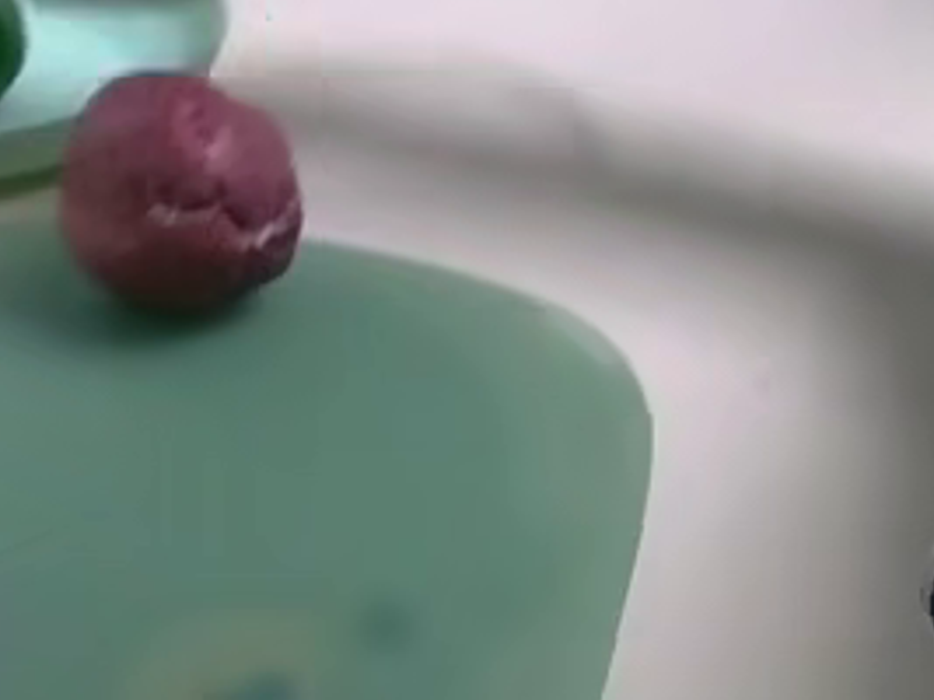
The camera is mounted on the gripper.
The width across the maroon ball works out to 0.055 metres.
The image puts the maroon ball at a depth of 0.313 metres.
